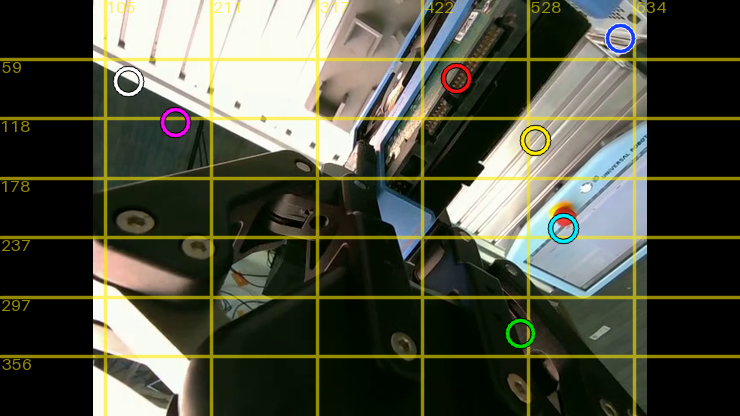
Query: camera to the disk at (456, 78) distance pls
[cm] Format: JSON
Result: {"estimate_cm": 12.1}
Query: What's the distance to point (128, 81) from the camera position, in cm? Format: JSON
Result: {"estimate_cm": 125.1}
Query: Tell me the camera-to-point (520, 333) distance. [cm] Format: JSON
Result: {"estimate_cm": 11.2}
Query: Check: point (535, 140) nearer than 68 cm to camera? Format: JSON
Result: {"estimate": true}
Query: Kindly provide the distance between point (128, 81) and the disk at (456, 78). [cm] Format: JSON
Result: {"estimate_cm": 151.2}
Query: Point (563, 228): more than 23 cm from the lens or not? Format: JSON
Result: {"estimate": true}
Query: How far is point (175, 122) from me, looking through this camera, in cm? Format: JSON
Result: {"estimate_cm": 132.4}
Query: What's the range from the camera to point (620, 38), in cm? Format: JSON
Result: {"estimate_cm": 34.6}
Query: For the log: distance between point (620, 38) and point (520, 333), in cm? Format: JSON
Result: {"estimate_cm": 37.8}
